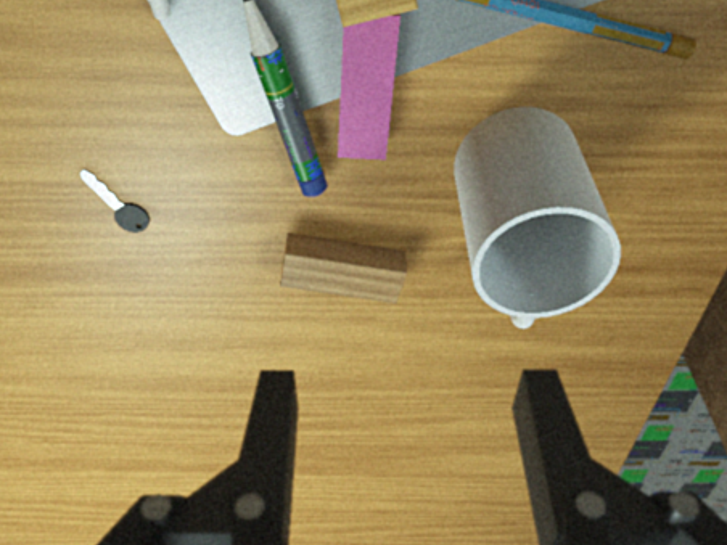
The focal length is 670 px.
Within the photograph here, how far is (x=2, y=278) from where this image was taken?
0.467 metres

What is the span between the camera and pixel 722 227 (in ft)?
1.447

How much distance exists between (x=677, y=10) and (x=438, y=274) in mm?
206

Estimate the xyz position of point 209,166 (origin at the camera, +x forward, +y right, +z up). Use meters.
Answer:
(0.408, -0.093, 0.063)

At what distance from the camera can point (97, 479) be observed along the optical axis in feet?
2.107

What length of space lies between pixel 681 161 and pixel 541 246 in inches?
3.95

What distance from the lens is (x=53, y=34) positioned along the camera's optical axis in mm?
355

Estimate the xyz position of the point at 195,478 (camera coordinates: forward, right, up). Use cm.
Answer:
(64.1, -16.5, -20.2)

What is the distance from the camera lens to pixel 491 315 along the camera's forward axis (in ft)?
1.620

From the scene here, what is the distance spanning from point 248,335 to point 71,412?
0.191 metres

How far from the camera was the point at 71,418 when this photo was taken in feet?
1.888

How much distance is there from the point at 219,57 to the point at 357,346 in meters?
0.240

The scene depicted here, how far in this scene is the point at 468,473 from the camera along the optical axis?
637 mm

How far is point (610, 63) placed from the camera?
36.8 cm
